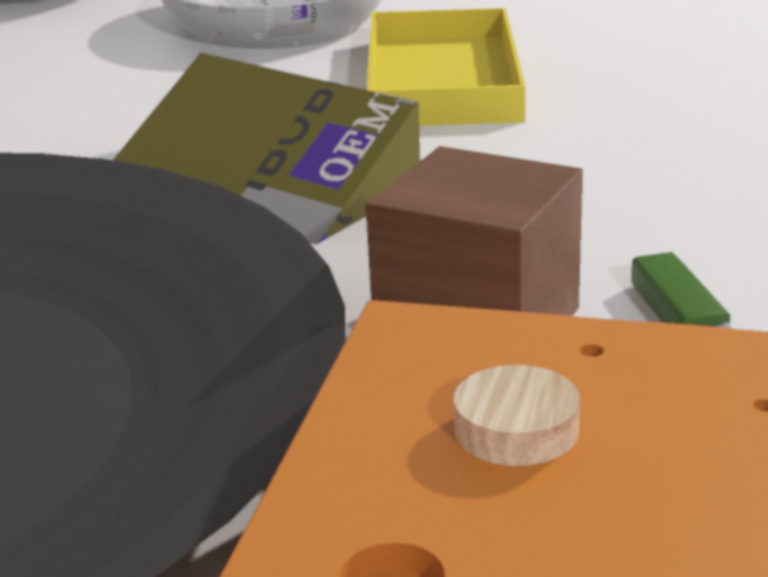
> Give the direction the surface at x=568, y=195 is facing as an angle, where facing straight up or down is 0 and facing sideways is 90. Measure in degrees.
89°
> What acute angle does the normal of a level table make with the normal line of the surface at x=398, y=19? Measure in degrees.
88°
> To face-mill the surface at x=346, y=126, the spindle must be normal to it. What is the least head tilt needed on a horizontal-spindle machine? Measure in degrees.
62°
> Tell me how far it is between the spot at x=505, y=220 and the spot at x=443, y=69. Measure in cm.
25.0 centimeters
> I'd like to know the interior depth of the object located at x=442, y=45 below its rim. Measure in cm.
1.3 centimeters
